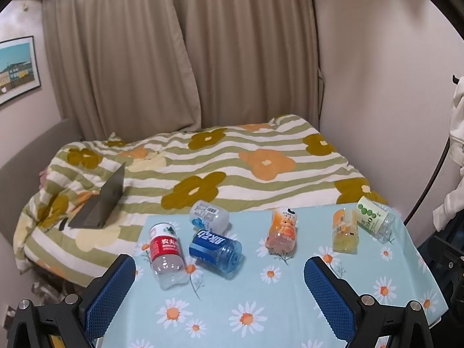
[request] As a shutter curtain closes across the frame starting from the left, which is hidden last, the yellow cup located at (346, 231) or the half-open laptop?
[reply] the yellow cup
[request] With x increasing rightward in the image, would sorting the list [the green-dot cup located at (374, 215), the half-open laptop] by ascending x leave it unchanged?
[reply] no
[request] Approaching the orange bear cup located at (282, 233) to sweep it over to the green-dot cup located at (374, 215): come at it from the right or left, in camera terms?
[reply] left
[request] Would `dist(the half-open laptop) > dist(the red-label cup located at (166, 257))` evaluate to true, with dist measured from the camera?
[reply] yes
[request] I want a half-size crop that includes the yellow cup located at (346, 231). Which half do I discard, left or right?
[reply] left
